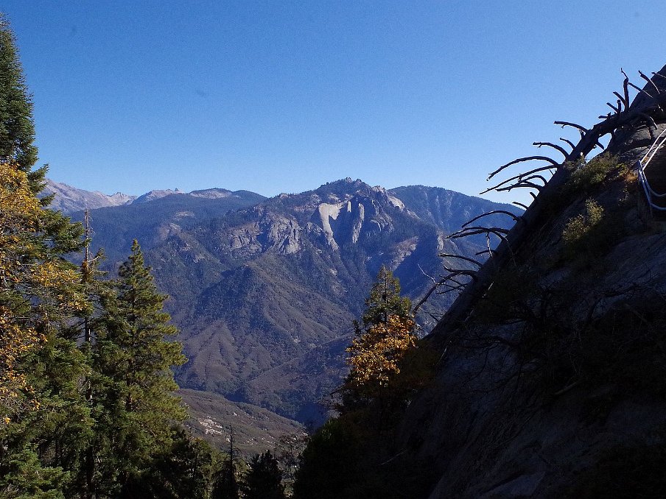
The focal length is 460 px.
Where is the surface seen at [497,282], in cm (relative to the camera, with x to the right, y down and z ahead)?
(331, 66, 932)

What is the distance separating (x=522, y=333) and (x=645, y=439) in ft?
10.5

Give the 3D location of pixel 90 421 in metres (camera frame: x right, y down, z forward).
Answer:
(-9.41, 6.67, 17.83)

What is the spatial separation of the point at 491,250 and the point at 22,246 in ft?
52.5

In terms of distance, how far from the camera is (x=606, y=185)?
733 inches

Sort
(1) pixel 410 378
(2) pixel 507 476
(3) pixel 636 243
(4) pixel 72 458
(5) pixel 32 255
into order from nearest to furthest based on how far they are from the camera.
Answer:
(2) pixel 507 476 < (3) pixel 636 243 < (5) pixel 32 255 < (1) pixel 410 378 < (4) pixel 72 458

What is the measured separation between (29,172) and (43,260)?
165 inches

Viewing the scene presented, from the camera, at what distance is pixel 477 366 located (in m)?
15.7

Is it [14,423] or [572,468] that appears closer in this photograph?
[572,468]

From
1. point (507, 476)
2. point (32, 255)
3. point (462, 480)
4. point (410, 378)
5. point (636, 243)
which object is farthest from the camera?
point (410, 378)

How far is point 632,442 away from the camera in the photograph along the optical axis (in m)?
5.88

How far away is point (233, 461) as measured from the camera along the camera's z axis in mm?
38435

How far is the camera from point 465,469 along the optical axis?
982 cm

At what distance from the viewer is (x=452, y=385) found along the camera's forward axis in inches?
638

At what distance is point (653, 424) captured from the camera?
605 cm

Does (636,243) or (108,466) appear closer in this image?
(636,243)

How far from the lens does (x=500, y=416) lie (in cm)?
1015

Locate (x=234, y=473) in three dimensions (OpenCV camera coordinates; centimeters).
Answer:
(-812, 1854, 3809)

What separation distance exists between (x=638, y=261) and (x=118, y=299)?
2216 centimetres

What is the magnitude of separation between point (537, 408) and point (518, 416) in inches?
27.3

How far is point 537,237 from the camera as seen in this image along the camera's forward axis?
20.3 m

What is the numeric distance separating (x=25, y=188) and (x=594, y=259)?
15155 mm

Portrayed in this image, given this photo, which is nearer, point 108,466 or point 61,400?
point 61,400
